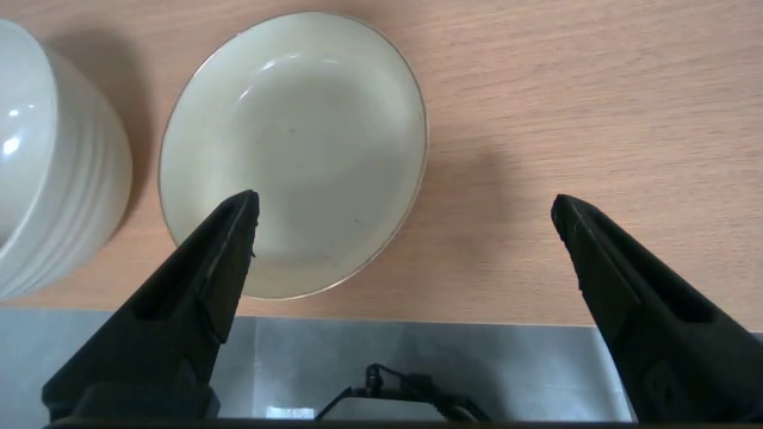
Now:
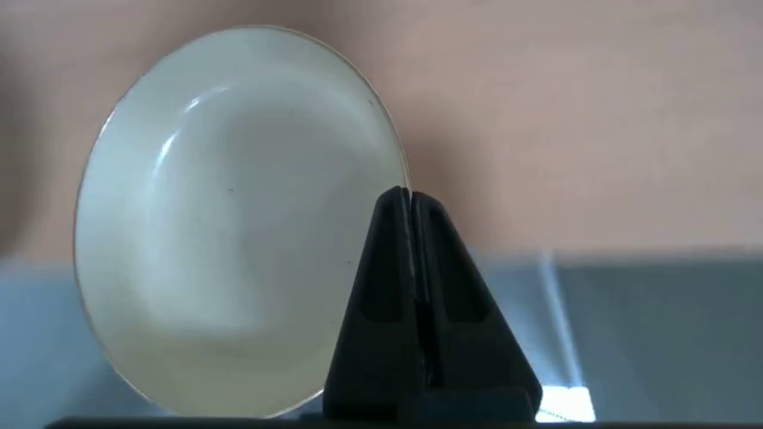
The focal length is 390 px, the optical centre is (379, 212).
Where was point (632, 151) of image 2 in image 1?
[700, 220]
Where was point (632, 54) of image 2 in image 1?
[695, 119]
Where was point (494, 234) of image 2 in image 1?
[552, 301]
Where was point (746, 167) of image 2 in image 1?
out of view
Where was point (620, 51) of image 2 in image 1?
[682, 117]
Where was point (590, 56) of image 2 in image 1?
[650, 121]
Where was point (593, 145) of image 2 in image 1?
[656, 212]
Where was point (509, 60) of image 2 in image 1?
[565, 124]
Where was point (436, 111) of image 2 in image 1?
[491, 174]
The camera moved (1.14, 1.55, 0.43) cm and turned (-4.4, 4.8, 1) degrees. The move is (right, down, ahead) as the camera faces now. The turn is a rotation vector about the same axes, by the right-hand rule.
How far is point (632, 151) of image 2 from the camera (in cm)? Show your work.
In image 1: (700, 220)
Lens distortion: small
With the camera's turn undone = (700, 220) rotated by (4.4, -4.8, -1) degrees = (649, 185)
Shift in y = 185 − 151 = 34 px
Pixels from centre = 185 − 212 = -27 px
Depth = (focal length × move down − pixels from centre × move ahead) ÷ shift = (390 × 1.55 − (-27) × 0.43) ÷ 34 = (604.5 − (-11.61)) ÷ 34 = 616.11 ÷ 34 = 18.1 cm
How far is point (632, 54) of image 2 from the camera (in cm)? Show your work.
In image 1: (695, 119)
Lens distortion: small
With the camera's turn undone = (695, 119) rotated by (4.4, -4.8, -1) degrees = (648, 88)
Shift in y = 88 − 54 = 34 px
Pixels from centre = 88 − 212 = -124 px
Depth = (focal length × move down − pixels from centre × move ahead) ÷ shift = (390 × 1.55 − (-124) × 0.43) ÷ 34 = (604.5 − (-53.32)) ÷ 34 = 657.82 ÷ 34 = 19.3 cm
